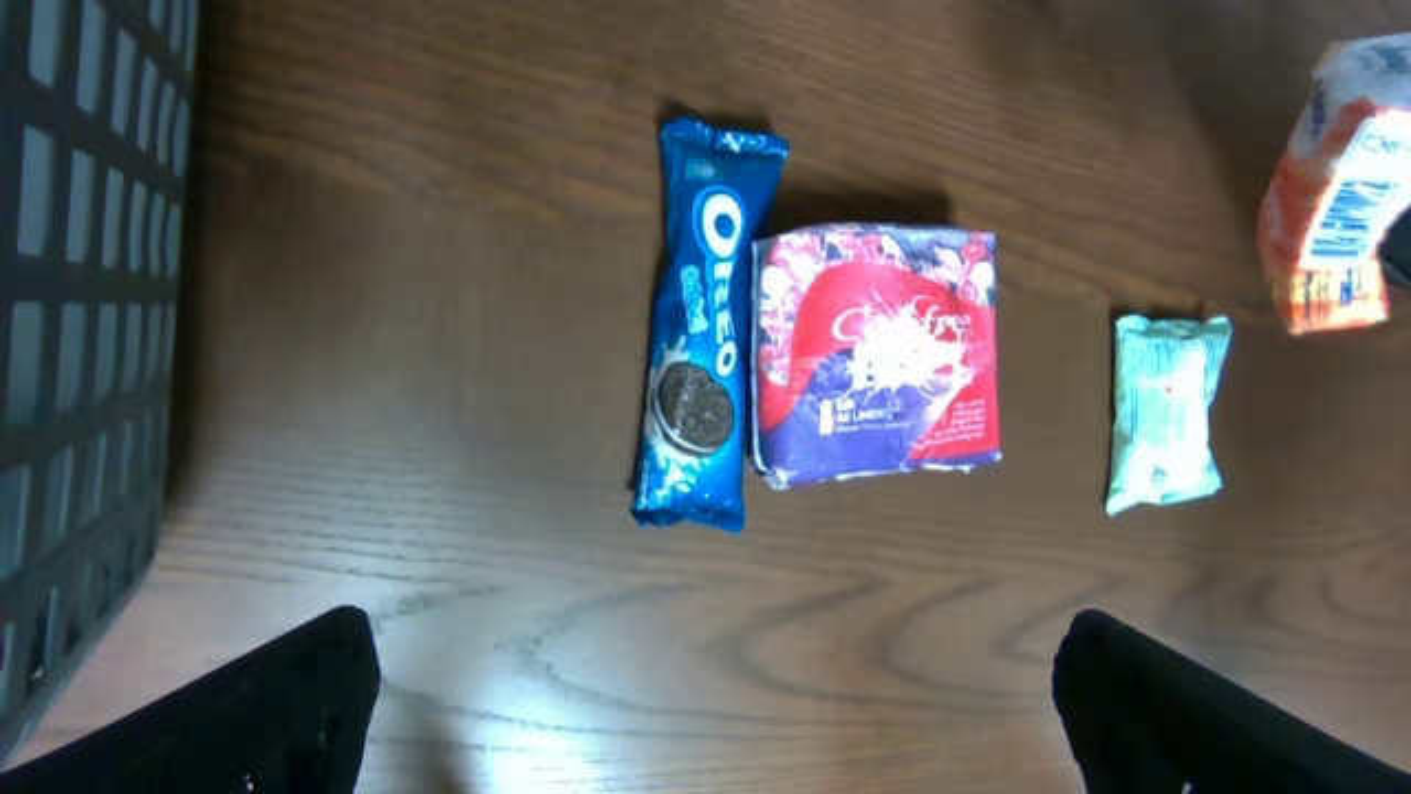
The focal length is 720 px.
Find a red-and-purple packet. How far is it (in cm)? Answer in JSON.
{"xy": [874, 294], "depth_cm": 33.7}
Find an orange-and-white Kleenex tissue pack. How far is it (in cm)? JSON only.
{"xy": [1339, 190], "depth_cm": 19.9}
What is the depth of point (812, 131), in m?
0.38
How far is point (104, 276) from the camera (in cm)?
20.9
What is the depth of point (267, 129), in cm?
29.9
